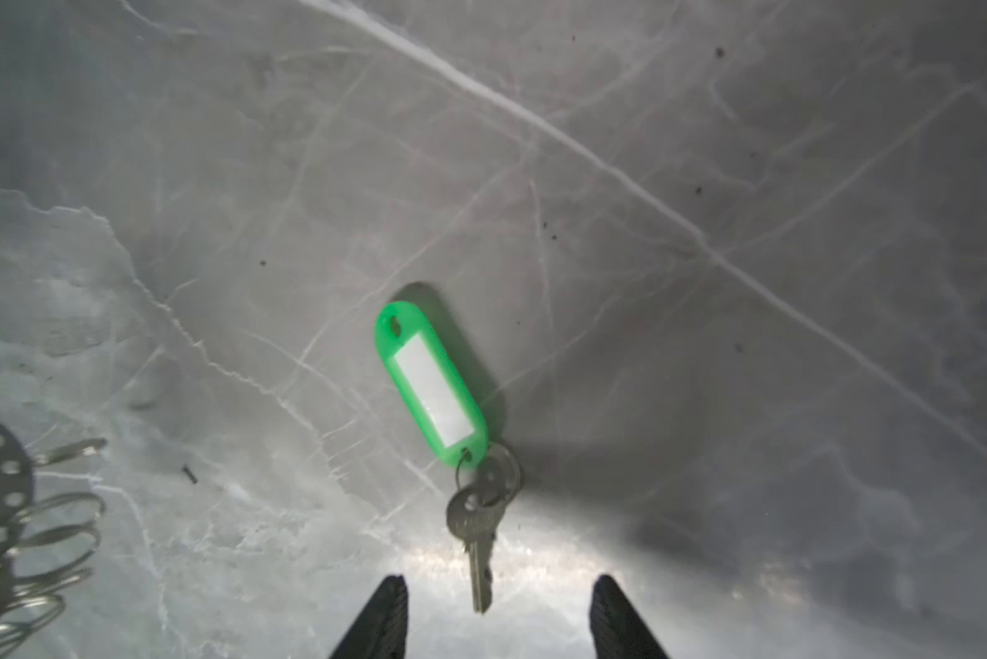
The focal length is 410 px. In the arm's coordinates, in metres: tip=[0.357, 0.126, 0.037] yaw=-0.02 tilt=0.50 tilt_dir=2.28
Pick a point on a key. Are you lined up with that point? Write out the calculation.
Key: at (476, 508)
Going straight down, the gripper lands at: (517, 544)
Offset right in the image ≈ -0.011 m
Offset up in the image ≈ 0.010 m
Image right, in the arm's axes = (cos(yaw), sin(yaw)) = (cos(-0.02), sin(-0.02)) = (1.000, -0.020)
Image up, in the arm's axes = (-sin(yaw), cos(yaw)) = (0.020, 1.000)
Move = offset right × image right + offset up × image up = -0.011 × (1.000, -0.020) + 0.010 × (0.020, 1.000) = (-0.011, 0.010) m
Goal = tip + move = (0.357, 0.126) + (-0.011, 0.010) = (0.346, 0.136) m
Distance to move = √((-0.011)² + 0.010²) = 0.015 m
Lined up (within 0.02 m)? 0.015 < 0.02, so yes
